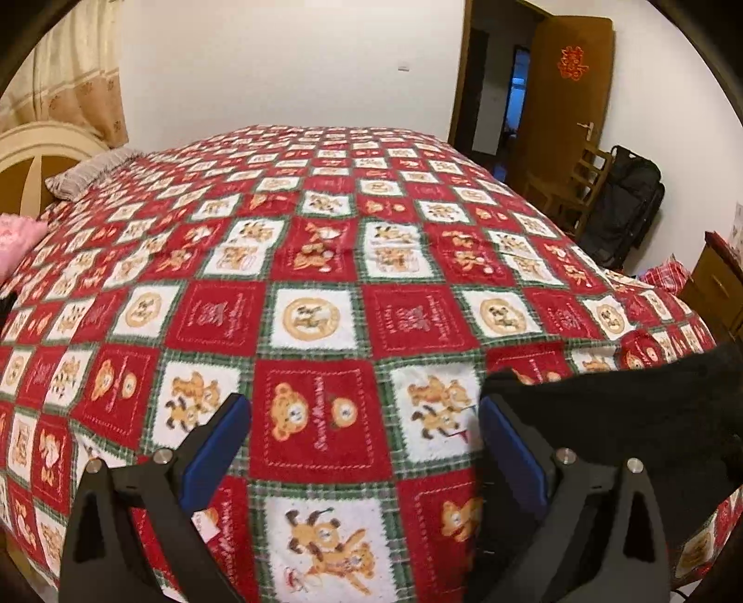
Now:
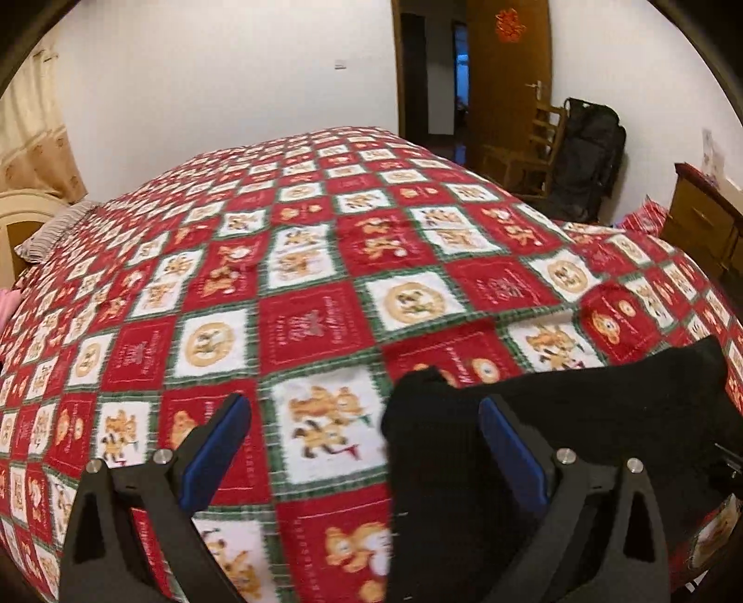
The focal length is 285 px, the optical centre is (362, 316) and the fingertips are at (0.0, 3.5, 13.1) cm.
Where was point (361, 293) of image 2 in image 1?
[458, 299]
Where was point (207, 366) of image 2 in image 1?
[311, 341]
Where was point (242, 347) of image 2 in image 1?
[350, 327]
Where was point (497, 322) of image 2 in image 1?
[565, 346]
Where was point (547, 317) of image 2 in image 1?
[598, 349]
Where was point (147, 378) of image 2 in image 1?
[233, 343]
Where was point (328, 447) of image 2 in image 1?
[443, 431]
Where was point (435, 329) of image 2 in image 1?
[523, 342]
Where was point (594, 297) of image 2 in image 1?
[630, 340]
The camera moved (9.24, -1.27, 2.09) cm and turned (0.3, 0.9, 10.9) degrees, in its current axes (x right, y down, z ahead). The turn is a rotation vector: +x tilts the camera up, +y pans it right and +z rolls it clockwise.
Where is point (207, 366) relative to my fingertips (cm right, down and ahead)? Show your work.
Same point in image 1: (311, 341)
Lens distortion: too large to triangulate
Depth by eye ≈ 21.8 cm
Right of the camera ≈ -13.5 cm
Down from the camera ≈ 4.3 cm
From the fingertips = (right, down, depth) - fingertips = (-13.5, 4.3, 21.8) - (0.0, 3.5, 13.1) = (-13.5, 0.8, 8.7) cm
Between the fingers? no
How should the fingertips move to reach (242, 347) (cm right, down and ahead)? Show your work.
Same point in image 1: (350, 327)
Lens distortion: too large to triangulate
Depth by eye ≈ 23.2 cm
Right of the camera ≈ -10.6 cm
Down from the camera ≈ 2.7 cm
From the fingertips = (right, down, depth) - fingertips = (-10.6, 2.7, 23.2) - (0.0, 3.5, 13.1) = (-10.6, -0.8, 10.1) cm
Between the fingers? no
